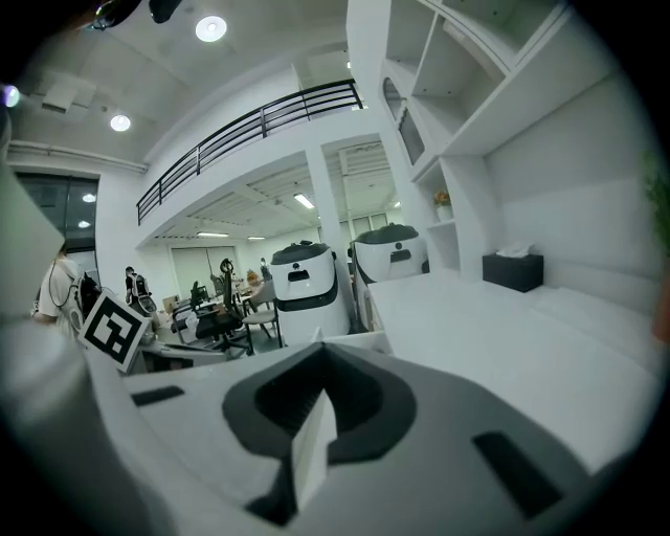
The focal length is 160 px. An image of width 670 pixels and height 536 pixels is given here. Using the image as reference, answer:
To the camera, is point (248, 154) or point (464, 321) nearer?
point (464, 321)

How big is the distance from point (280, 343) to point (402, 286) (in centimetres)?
136.6

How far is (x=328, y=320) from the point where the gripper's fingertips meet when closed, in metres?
1.18

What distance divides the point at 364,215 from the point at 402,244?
4368mm

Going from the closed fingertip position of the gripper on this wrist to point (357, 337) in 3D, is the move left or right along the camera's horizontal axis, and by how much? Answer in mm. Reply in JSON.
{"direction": "right", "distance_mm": 101}

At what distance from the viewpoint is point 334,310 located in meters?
1.24

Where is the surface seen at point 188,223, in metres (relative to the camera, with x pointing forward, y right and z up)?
(3.268, -3.572, 1.157)

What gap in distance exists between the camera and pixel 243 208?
361.3cm

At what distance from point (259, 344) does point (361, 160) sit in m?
3.54

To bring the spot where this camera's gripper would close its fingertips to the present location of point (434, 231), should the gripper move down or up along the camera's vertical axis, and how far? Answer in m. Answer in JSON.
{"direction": "up", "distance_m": 0.242}

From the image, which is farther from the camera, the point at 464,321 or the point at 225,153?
the point at 225,153

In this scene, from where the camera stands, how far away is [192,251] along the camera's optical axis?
440.1 centimetres

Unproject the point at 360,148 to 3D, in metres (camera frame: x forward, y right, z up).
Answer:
(2.263, 0.574, 2.020)

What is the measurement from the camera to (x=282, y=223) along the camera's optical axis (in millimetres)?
4825

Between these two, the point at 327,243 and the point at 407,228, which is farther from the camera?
the point at 327,243

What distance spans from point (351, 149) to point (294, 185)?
1.47 m

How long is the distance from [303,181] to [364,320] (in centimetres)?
303.4

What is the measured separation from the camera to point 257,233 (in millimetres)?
4730

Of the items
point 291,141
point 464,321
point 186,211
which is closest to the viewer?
point 464,321

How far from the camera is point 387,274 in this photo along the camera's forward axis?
112.8cm

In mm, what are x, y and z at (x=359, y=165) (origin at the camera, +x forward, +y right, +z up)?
(2852, 670, 2072)

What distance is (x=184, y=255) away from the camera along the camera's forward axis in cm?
418.1

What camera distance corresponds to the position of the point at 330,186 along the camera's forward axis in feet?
5.95

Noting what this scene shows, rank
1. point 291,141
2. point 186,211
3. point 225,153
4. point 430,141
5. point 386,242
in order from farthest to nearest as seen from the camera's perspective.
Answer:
1. point 186,211
2. point 225,153
3. point 291,141
4. point 386,242
5. point 430,141

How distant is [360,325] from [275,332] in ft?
4.27

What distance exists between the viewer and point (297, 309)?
1.23 metres

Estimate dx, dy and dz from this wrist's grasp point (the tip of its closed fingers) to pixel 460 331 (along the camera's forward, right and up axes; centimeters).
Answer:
(16.8, 30.1, -8.7)
